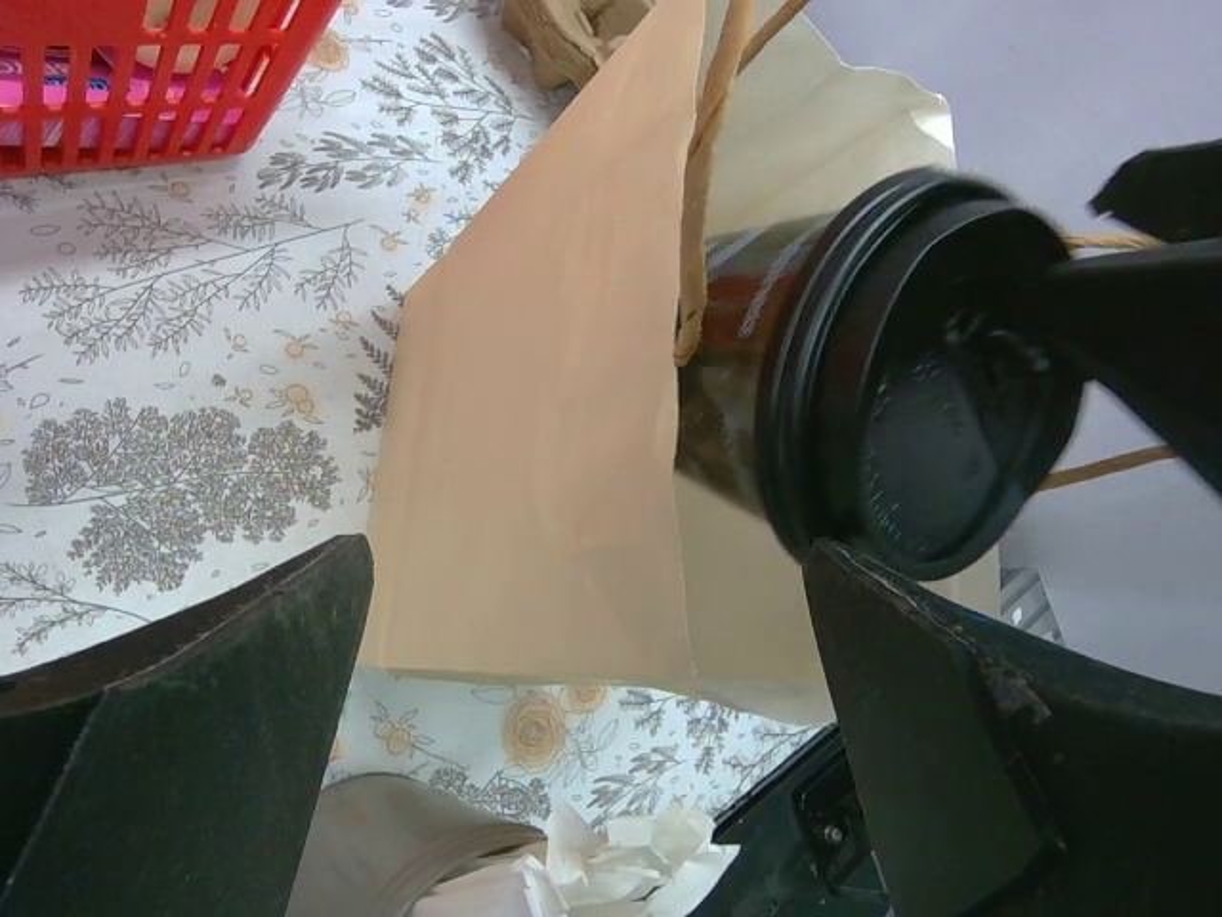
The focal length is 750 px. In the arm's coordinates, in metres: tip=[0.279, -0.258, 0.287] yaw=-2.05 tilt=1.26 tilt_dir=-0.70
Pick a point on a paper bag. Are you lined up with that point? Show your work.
Paper bag: at (545, 553)
Going straight down, the gripper lands at: (282, 643)
Error right in the picture ≈ 0.024 m
Error up in the picture ≈ 0.014 m
Picture right, in the arm's axes = (cos(yaw), sin(yaw)) = (cos(-2.05), sin(-2.05)) = (-0.461, -0.887)
Picture up, in the arm's axes = (-sin(yaw), cos(yaw)) = (0.887, -0.461)
Move = error right * picture right + error up * picture up = 0.024 * (-0.461, -0.887) + 0.014 * (0.887, -0.461) = (0.001, -0.028) m
New position = tip + move = (0.279, -0.258) + (0.001, -0.028) = (0.280, -0.286) m
Distance to move = sqrt(0.001^2 + (-0.028)^2) = 0.028 m
Lined up (within 0.02 m)? 0.028 >= 0.02, so no
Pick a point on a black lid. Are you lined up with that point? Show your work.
Black lid: at (913, 421)
Going straight down, the gripper lands at: (282, 643)
Error right in the picture ≈ 0.051 m
Error up in the picture ≈ 0.026 m
Picture right, in the arm's axes = (cos(yaw), sin(yaw)) = (cos(-2.05), sin(-2.05)) = (-0.461, -0.887)
Picture up, in the arm's axes = (-sin(yaw), cos(yaw)) = (0.887, -0.461)
Move = error right * picture right + error up * picture up = 0.051 * (-0.461, -0.887) + 0.026 * (0.887, -0.461) = (0.000, -0.057) m
New position = tip + move = (0.279, -0.258) + (0.000, -0.057) = (0.279, -0.315) m
Distance to move = sqrt(0.000^2 + (-0.057)^2) = 0.057 m
Lined up (within 0.02 m)? 0.057 >= 0.02, so no
